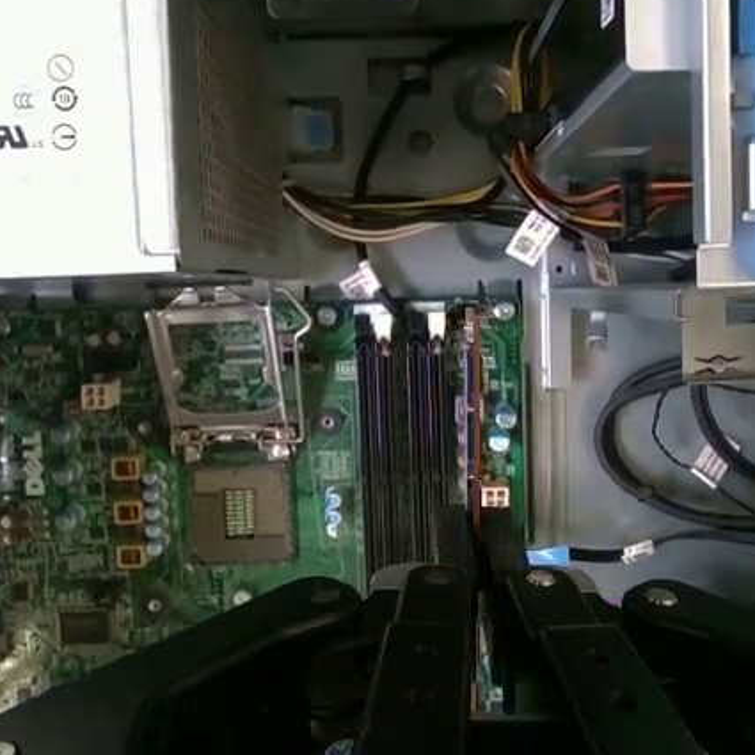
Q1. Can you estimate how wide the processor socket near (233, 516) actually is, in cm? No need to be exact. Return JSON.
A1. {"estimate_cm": 4}

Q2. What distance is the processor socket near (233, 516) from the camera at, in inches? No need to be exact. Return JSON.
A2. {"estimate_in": 11}

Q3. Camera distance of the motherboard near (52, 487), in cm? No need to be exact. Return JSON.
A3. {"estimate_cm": 29}

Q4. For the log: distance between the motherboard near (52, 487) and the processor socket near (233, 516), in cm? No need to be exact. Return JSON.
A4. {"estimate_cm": 8}

